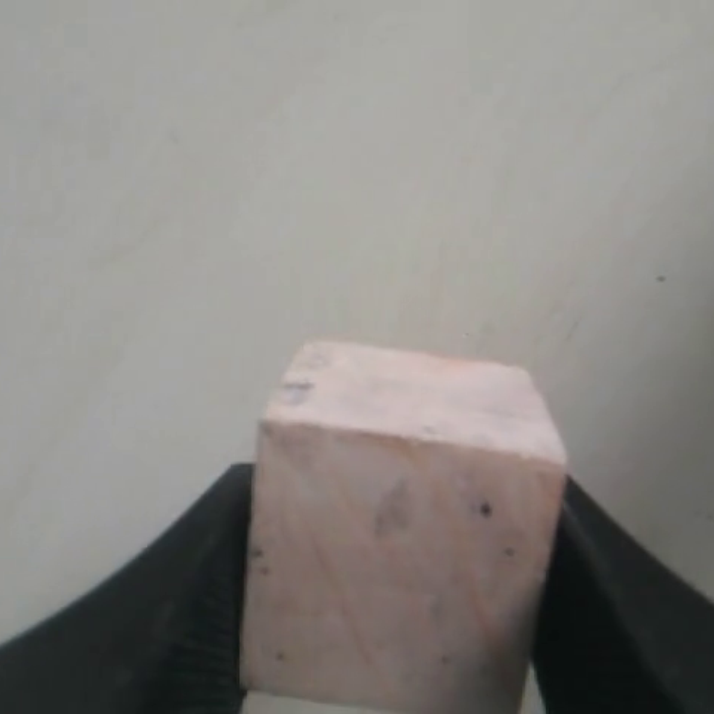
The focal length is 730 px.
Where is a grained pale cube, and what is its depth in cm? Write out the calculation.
Location: (412, 472)
Opposite edges: (253, 512), (548, 551)
Span in the image = √((548 - 253)² + (551 - 512)²) = 298 px
Real span ≈ 3.7 cm
Depth = focal length × real span / span in the image = 730 × 3.7 / 298 = 9.1 cm
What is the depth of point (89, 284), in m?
0.20
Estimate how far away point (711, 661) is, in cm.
6.8
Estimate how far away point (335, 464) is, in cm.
9.2
